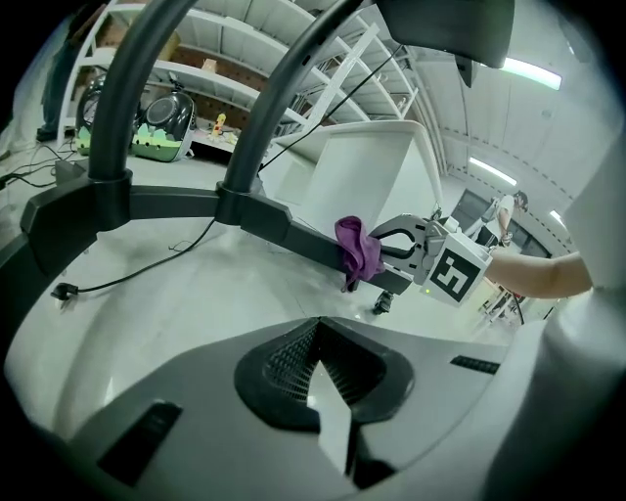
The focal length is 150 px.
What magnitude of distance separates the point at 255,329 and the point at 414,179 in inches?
18.74

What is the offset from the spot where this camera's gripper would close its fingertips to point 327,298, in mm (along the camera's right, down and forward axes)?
(19, 66, 220)

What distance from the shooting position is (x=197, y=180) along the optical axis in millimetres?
523

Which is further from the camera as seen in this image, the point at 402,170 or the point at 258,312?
the point at 402,170

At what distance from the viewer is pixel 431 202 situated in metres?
0.496

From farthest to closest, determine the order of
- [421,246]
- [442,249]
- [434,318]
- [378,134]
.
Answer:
[434,318] → [378,134] → [421,246] → [442,249]

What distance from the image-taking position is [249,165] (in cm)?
20.8

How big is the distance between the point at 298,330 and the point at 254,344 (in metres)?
0.029

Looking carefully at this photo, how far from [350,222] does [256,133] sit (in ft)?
0.686

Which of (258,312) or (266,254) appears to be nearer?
(258,312)

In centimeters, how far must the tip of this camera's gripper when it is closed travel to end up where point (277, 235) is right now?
18.5

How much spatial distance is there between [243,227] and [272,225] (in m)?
0.056

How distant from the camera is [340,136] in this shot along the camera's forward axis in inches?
15.97

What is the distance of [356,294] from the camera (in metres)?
0.402

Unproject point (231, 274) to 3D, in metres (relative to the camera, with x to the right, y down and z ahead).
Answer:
(-0.160, 0.052, 0.256)

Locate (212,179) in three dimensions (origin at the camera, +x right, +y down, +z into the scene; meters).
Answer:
(-0.521, -0.343, 0.624)

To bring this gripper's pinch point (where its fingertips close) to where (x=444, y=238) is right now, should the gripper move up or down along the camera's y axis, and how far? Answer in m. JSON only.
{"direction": "up", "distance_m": 0.065}

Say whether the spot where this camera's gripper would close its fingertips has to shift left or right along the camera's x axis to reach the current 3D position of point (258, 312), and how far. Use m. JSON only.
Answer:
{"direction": "left", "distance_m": 0.101}

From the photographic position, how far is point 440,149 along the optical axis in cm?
264.7

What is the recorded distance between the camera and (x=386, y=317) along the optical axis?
1.212 feet

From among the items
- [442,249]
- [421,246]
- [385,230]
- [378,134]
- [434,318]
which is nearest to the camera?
[442,249]

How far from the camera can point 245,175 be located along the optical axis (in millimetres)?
214

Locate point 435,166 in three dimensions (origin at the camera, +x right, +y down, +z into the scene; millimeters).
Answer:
(352, -236, 332)

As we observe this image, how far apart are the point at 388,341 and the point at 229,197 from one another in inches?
10.57

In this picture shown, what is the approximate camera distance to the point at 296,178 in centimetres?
67.5

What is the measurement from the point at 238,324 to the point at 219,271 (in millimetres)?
110

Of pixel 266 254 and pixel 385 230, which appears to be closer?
pixel 385 230
